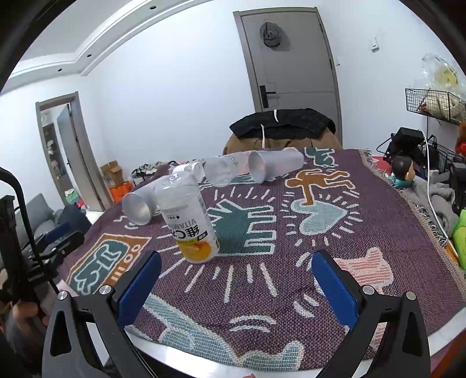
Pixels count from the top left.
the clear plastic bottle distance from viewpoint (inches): 8.3
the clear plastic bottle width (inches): 2.2
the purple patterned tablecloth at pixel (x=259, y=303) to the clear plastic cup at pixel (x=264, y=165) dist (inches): 12.6
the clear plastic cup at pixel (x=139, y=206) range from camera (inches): 14.9
